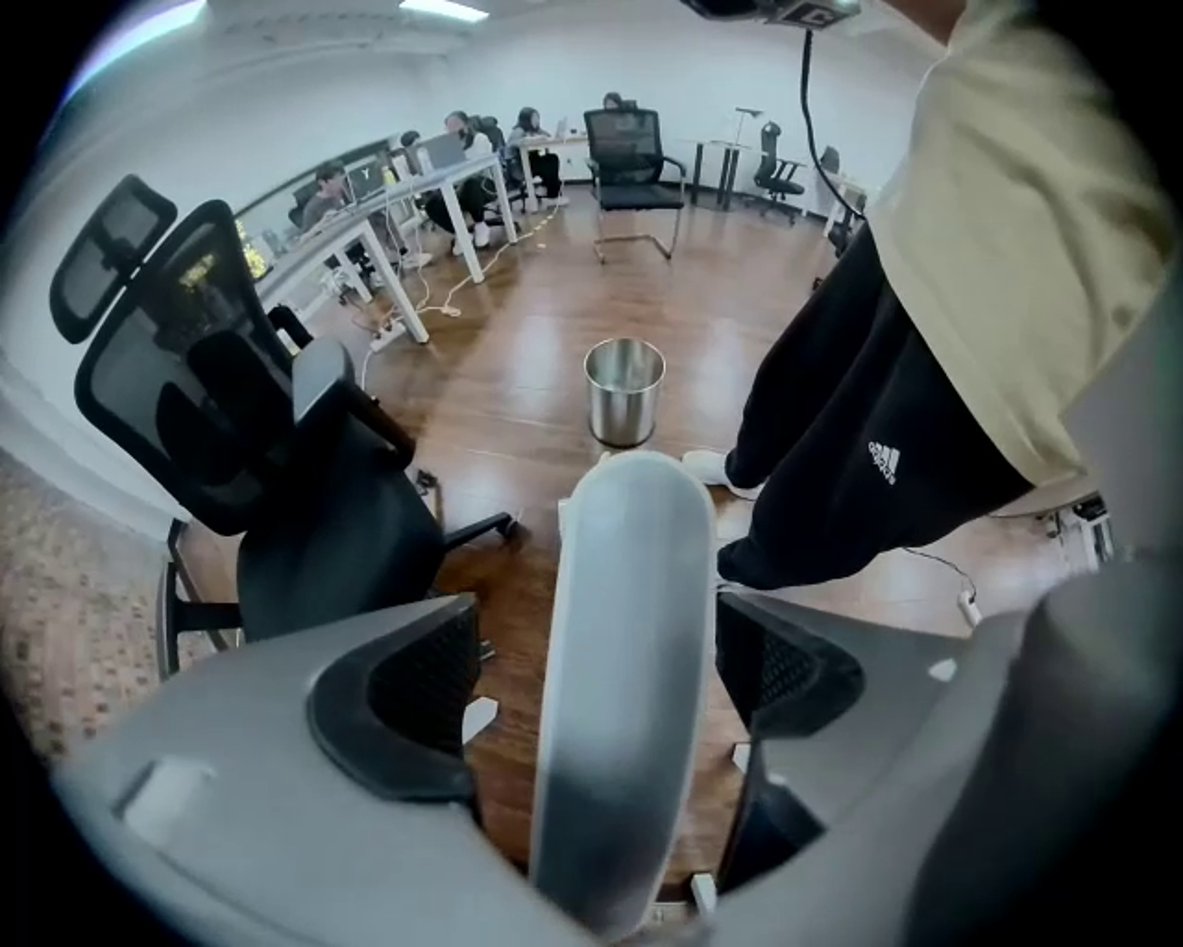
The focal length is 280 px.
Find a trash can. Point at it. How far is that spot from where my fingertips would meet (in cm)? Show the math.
Where the fingertips would meet: at (616, 591), depth ≈ 11.0 cm
Trash can: at (625, 370), depth ≈ 93.8 cm
Forward = object depth - fingertip depth = 93.8 - 11.0 = 82.8 cm
Right of the fingertips ≈ 9.1 cm
Down from the fingertips ≈ -37.3 cm
Distance = √(forward² + right² + down²) = √(82.8² + 9.1² + (-37.3)²) = 91.3 cm
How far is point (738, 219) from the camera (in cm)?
219.8
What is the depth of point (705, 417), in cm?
102.7
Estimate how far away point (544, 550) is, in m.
0.826
